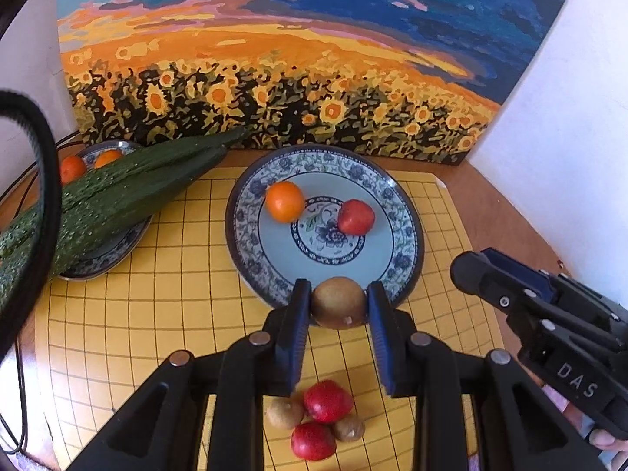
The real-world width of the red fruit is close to 3.2 centimeters.
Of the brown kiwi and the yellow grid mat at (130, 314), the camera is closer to the brown kiwi.
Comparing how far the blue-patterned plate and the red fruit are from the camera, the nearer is the red fruit.
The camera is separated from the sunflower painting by 18.8 centimeters.
